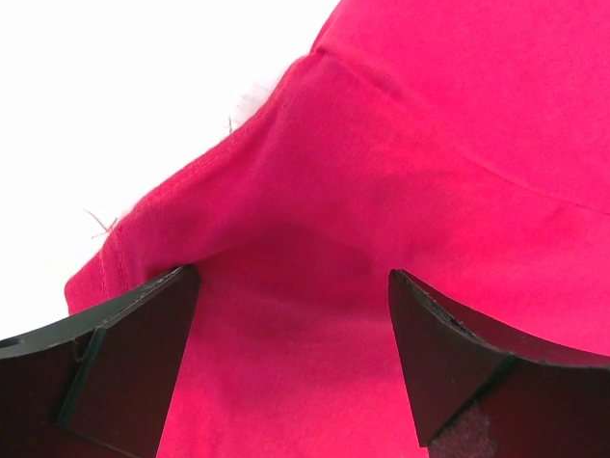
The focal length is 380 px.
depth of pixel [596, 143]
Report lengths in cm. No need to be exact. Relative to the camera, pixel [596, 143] sits at a depth of 16 cm.
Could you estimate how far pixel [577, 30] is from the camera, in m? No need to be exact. From where the picture was taken, pixel [577, 30] is about 0.15 m away.
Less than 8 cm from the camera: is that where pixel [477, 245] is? no
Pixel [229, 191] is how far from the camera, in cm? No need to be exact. From the viewpoint of this photo, pixel [229, 191] is 14 cm away.
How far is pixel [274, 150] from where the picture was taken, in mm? Seen from the camera, pixel [274, 150] lies at a depth of 138 mm.
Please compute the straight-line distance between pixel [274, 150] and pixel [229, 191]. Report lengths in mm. As the crow flies, pixel [274, 150] to pixel [229, 191] is 22 mm.
